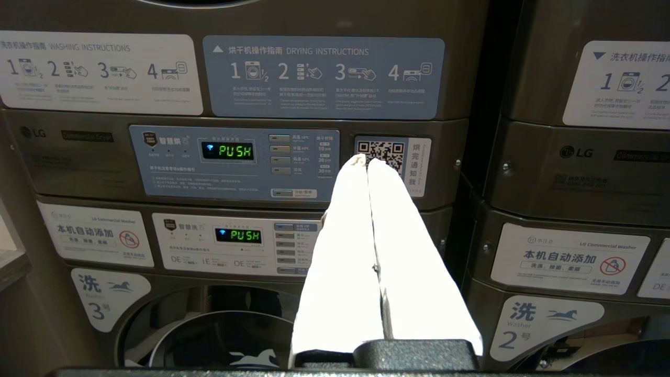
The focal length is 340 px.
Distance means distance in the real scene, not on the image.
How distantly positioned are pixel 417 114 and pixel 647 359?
601 mm

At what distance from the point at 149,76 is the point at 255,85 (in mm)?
133

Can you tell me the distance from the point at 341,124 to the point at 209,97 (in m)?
0.168

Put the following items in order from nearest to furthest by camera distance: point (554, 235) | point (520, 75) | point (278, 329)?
point (520, 75) → point (554, 235) → point (278, 329)

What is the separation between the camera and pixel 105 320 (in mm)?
635

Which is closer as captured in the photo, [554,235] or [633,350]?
[554,235]

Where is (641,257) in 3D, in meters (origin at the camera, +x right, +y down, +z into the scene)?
(0.434, 0.094, 0.485)

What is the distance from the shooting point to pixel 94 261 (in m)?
0.572

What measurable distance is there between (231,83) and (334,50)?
0.132m

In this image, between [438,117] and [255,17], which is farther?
[438,117]

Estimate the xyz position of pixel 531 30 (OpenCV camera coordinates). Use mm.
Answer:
(231, -192, 405)

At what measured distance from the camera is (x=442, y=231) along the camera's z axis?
1.724ft

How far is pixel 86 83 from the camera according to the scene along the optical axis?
0.436 m

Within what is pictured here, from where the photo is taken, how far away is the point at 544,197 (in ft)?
1.524

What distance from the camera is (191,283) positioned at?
1.852 feet

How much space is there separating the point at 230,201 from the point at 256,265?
0.374 ft

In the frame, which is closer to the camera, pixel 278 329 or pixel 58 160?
pixel 58 160

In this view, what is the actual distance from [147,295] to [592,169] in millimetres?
703

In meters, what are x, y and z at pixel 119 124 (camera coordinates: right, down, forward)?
(-0.288, -0.089, 0.454)

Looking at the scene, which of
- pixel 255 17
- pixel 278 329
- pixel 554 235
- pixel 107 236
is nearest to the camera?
pixel 255 17

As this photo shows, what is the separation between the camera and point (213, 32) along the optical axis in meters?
0.395

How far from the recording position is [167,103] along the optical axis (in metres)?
0.435

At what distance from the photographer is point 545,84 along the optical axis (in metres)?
0.412
